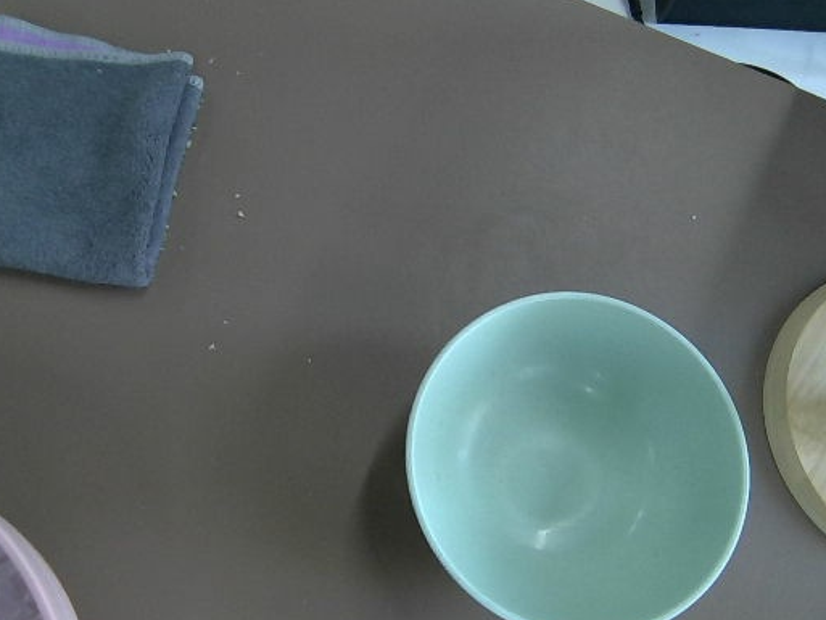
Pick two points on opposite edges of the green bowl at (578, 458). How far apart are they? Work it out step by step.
Real size ≈ 13.3 cm
Edges: (408, 467), (747, 467)
Apparent size = 747 − 408 = 339 px
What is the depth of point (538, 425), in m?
0.34
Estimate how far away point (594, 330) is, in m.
0.31
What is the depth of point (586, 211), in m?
0.38
